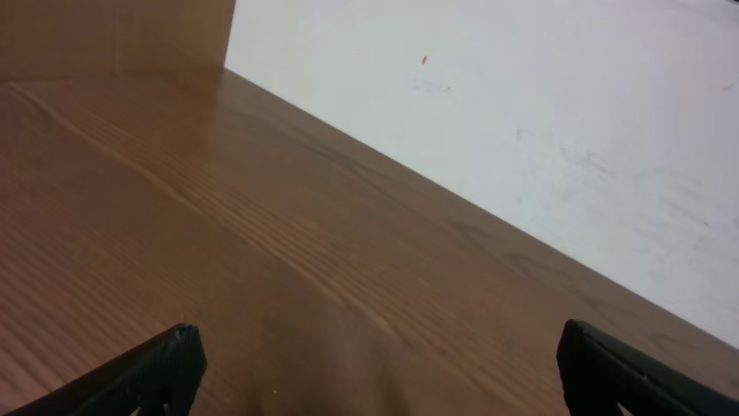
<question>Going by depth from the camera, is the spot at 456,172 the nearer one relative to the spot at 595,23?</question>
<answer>Nope.</answer>
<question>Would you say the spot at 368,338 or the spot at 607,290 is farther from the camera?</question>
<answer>The spot at 607,290.</answer>
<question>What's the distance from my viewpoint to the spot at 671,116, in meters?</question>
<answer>Roughly 0.476 meters.</answer>
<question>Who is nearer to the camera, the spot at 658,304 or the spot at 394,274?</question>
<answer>The spot at 394,274.</answer>
